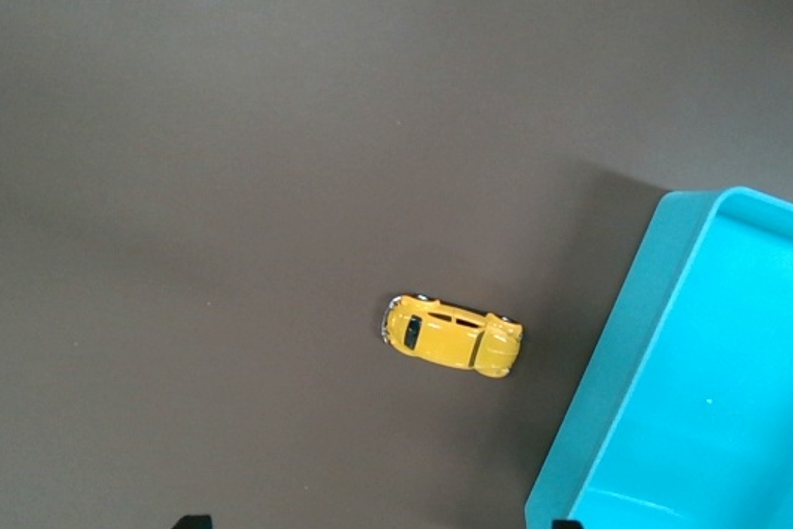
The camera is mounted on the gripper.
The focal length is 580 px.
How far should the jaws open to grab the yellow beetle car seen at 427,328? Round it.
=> 4 cm
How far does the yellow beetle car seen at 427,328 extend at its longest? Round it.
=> 11 cm
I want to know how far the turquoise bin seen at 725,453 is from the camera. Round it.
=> 50 cm
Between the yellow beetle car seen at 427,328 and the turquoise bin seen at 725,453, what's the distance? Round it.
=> 29 cm
